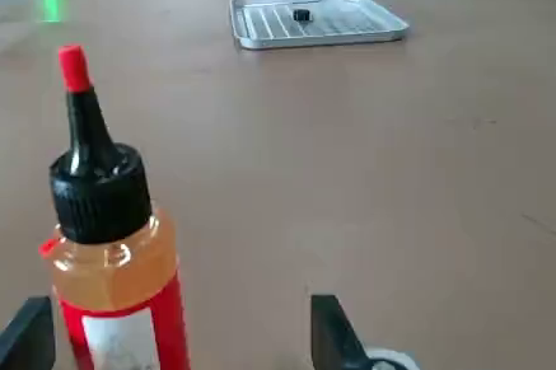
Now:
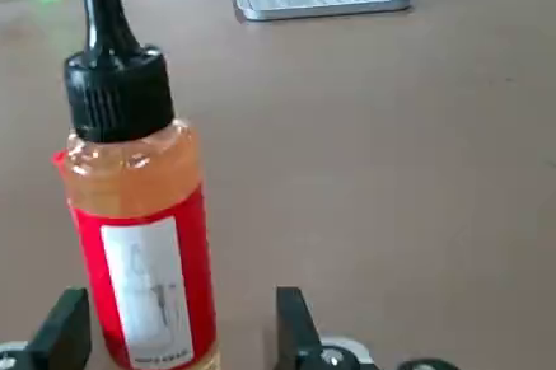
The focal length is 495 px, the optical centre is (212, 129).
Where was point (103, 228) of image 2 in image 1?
[85, 318]
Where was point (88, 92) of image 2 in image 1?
[71, 201]
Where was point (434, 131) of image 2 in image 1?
[418, 178]
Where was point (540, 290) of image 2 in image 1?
[506, 354]
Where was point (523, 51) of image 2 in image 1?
[511, 90]
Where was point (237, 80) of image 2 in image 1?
[230, 116]
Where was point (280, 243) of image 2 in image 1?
[262, 297]
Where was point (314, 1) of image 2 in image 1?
[311, 30]
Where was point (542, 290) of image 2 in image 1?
[509, 354]
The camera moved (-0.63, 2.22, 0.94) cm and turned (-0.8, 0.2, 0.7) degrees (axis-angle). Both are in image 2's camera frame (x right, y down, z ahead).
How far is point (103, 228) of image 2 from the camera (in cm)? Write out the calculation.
Same point in image 1: (85, 318)
Lens distortion: small
With the camera's turn undone = (85, 318) rotated by (0.8, -0.2, -0.7) degrees = (86, 312)
Disparity in y = 312 - 228 = 84 px
Pixels from centre = 312 - 129 = 183 px
Depth = (focal length · move down - pixels from centre · move ahead) / disparity = (495 · 2.22 - 183 · 0.94) / 84 = (1098.9 - 172.02) / 84 = 926.88 / 84 = 11.0 cm
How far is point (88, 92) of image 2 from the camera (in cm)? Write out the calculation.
Same point in image 1: (71, 201)
Lens distortion: small
With the camera's turn undone = (71, 201) rotated by (0.8, -0.2, -0.7) degrees = (70, 196)
Disparity in y = 196 - 92 = 104 px
Pixels from centre = 196 - 129 = 67 px
Depth = (focal length · move down - pixels from centre · move ahead) / disparity = (495 · 2.22 - 67 · 0.94) / 104 = (1098.9 - 62.98) / 104 = 1035.92 / 104 = 10.0 cm
